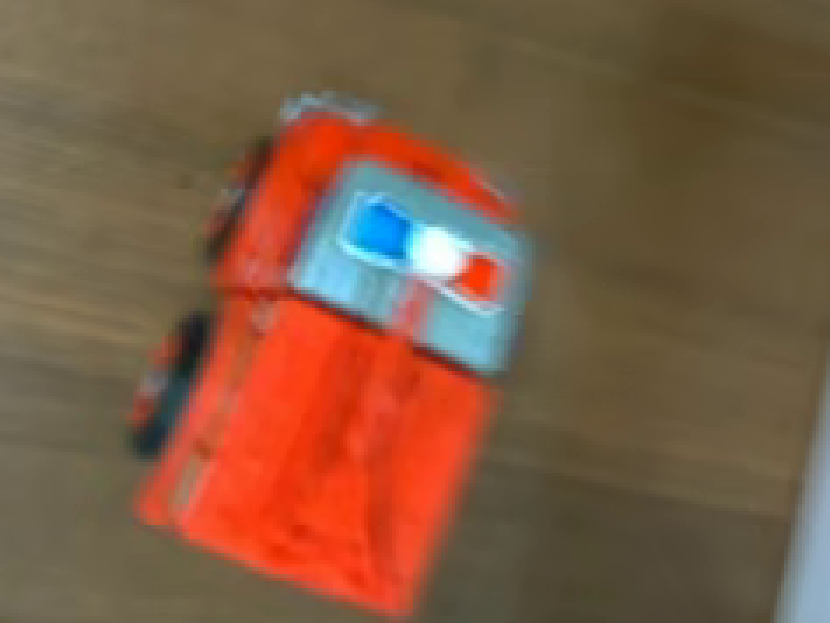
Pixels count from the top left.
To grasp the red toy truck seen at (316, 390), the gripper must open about 5.8 centimeters.
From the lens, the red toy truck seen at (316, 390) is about 20.1 centimeters away.
